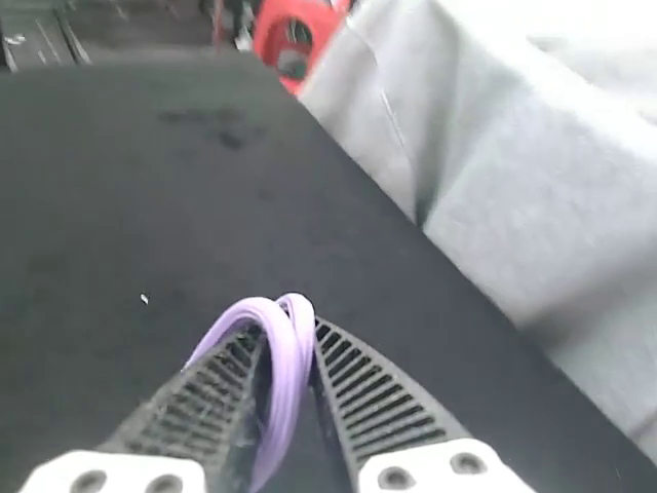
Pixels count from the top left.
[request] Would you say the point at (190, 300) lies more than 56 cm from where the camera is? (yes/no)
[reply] no
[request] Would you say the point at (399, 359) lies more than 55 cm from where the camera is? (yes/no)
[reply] no
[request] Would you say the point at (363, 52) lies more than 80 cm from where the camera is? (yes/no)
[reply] no
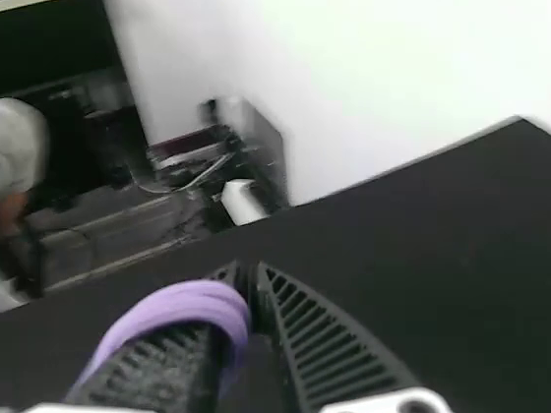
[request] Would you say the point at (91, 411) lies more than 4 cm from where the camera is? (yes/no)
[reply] yes
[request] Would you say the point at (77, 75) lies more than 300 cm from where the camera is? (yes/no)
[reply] no
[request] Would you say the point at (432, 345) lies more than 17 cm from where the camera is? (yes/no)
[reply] yes
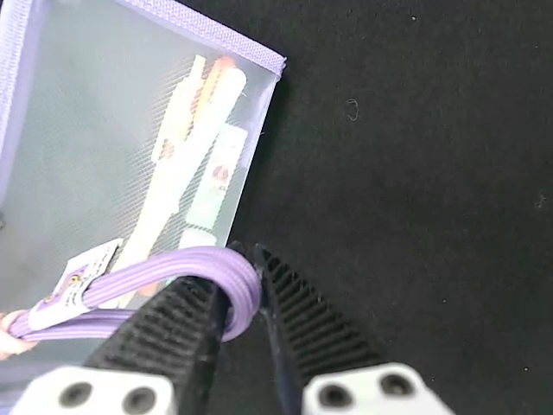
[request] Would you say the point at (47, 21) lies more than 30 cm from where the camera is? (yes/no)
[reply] no
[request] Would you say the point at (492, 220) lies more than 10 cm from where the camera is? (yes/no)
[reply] yes
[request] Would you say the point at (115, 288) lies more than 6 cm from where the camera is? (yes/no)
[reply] yes
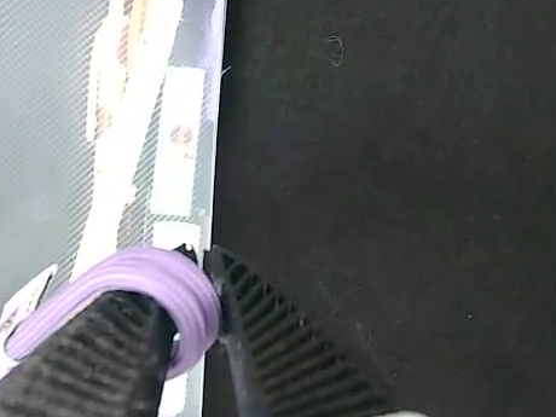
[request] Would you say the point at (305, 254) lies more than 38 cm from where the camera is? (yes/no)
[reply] no
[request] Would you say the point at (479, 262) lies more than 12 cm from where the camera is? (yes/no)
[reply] yes
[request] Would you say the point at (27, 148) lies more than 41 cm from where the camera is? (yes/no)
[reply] no
